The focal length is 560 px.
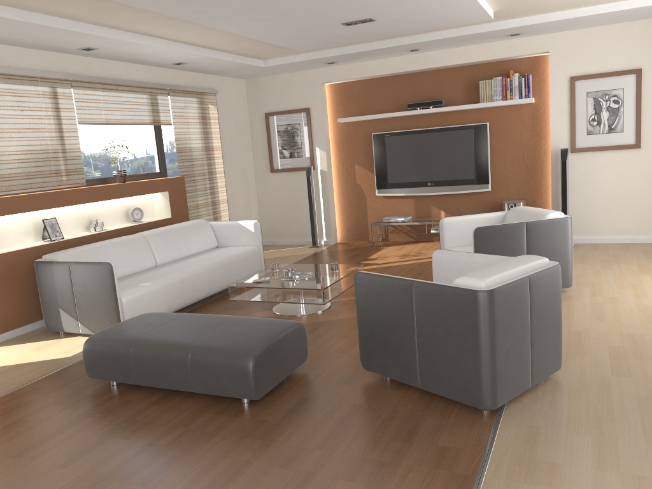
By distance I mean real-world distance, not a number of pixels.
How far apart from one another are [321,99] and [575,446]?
635cm

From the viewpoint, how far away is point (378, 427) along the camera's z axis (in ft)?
9.19

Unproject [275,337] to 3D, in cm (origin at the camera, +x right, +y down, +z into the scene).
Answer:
(-29, 54, 327)

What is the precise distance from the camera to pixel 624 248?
6449 mm

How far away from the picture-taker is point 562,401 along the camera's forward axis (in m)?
2.91

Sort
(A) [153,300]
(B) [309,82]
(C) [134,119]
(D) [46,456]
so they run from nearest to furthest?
(D) [46,456] < (A) [153,300] < (C) [134,119] < (B) [309,82]

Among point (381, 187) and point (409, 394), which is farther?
point (381, 187)

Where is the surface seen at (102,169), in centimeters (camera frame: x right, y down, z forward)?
(-248, -83, 627)

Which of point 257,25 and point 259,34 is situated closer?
point 257,25

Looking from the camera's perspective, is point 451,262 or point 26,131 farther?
point 26,131

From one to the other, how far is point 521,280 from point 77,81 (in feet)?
15.8

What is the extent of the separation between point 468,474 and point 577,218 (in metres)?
5.33

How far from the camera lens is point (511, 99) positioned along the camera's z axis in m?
7.02

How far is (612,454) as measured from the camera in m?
2.41

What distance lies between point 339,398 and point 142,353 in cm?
119

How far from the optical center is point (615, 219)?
672cm

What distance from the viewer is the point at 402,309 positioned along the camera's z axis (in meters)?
3.07

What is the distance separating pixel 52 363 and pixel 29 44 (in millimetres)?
2860

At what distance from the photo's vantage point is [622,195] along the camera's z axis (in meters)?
6.64

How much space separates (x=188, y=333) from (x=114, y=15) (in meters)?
2.82

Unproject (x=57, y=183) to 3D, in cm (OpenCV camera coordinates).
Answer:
(-258, -58, 542)

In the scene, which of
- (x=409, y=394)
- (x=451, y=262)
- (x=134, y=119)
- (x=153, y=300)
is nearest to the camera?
(x=409, y=394)

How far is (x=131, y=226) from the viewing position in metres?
6.19
